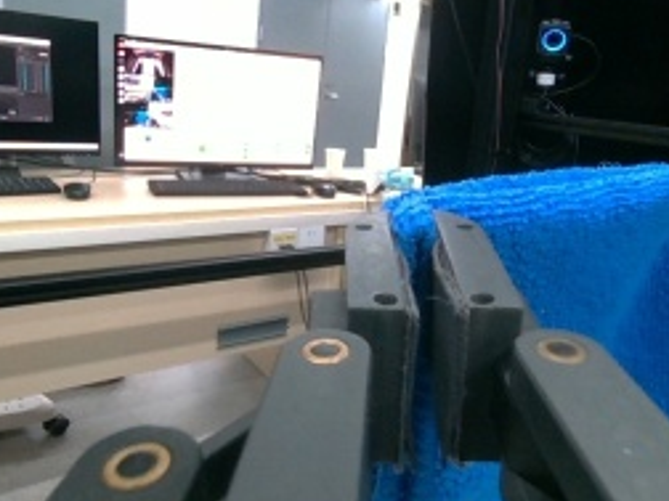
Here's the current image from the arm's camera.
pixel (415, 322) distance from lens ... 79 mm.
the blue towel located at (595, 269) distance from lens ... 156 mm.
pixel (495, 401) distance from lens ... 79 mm.
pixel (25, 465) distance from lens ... 1560 mm.
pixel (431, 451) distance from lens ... 101 mm.
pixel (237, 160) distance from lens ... 1773 mm.
